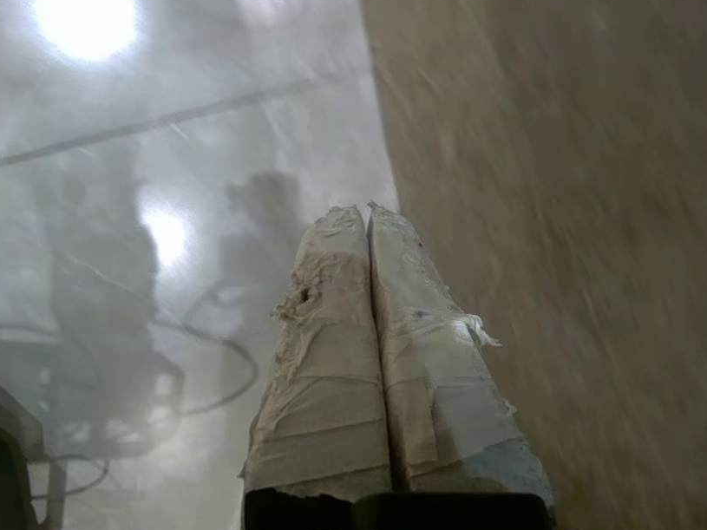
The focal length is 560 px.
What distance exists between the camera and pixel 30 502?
0.528 metres

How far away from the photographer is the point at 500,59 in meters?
0.360

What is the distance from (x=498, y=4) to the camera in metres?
0.346

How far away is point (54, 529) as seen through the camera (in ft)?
1.790

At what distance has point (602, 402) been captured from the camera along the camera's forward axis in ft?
1.227

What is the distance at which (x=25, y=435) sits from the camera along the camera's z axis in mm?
522

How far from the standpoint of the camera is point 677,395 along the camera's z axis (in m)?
0.311

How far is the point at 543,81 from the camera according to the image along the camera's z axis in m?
0.331

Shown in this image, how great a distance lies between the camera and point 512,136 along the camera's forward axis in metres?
0.375

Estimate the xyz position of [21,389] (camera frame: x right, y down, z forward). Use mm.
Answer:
(-314, 118, 509)
